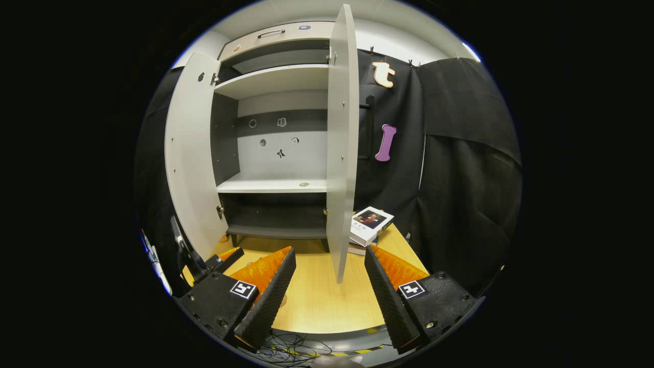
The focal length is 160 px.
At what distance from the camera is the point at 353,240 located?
60.6 cm

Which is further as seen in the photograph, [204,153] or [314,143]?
[314,143]

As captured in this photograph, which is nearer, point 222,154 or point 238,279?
point 238,279

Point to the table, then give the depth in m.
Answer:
[317,301], 0.383 m

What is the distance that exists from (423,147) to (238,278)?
1188 mm

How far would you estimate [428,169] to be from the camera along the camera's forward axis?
902 mm

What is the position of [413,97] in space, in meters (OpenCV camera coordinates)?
(0.603, -0.781, 0.701)

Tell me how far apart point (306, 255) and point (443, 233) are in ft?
2.992

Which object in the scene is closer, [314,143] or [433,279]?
[433,279]

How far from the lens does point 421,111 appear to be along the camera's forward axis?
2.441ft

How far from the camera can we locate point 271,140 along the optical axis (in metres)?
0.617

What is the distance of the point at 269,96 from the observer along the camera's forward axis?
50.7 centimetres

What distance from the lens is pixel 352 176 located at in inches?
9.07

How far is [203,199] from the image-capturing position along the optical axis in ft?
1.306

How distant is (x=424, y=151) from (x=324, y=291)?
3.682ft

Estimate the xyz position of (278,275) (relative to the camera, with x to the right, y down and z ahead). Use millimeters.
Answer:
(-37, 67, 96)

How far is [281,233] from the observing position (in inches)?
20.90

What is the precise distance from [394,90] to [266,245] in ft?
4.204
